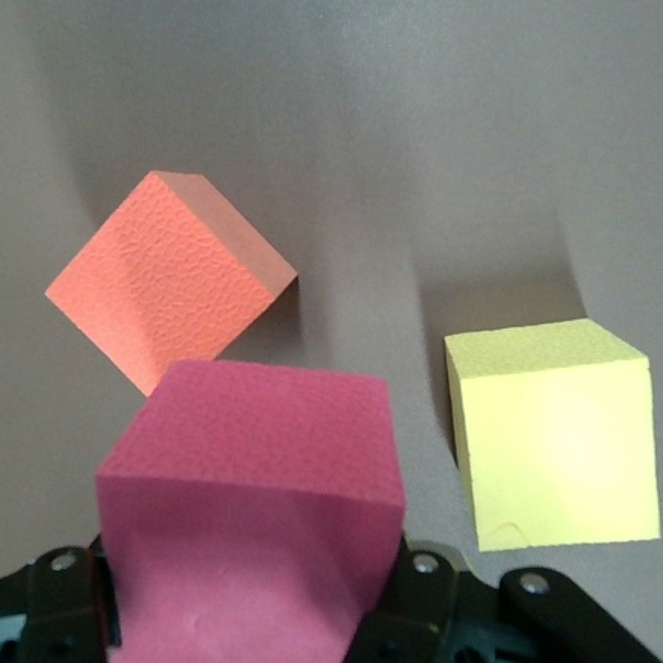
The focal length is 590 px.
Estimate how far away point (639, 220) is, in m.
0.232
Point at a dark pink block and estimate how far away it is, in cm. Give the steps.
Pixel: (250, 492)
Opposite edges: (100, 511), (403, 511)
Apparent size = 403 - 100 = 303 px
True size ≈ 5.8 cm
Distance = focal length * true size / apparent size = 590 * 5.8 / 303 = 11.3 cm
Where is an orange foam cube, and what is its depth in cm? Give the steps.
Pixel: (176, 273)
Opposite edges: (108, 219), (229, 342)
Apparent size = sqrt((229 - 108)^2 + (342 - 219)^2) = 173 px
True size ≈ 5.9 cm
Distance = focal length * true size / apparent size = 590 * 5.9 / 173 = 20.1 cm
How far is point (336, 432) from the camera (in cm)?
12.5
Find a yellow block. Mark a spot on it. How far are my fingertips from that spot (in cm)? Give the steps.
Where the fingertips would meet: at (263, 527), depth ≈ 16.4 cm
Yellow block: at (553, 398), depth ≈ 19.2 cm
Forward = object depth - fingertip depth = 19.2 - 16.4 = 2.8 cm
Right of the fingertips ≈ 9.4 cm
Down from the fingertips ≈ -3.2 cm
Distance = sqrt(forward^2 + right^2 + down^2) = sqrt(2.8^2 + 9.4^2 + (-3.2)^2) = 10.3 cm
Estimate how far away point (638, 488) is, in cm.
19.3
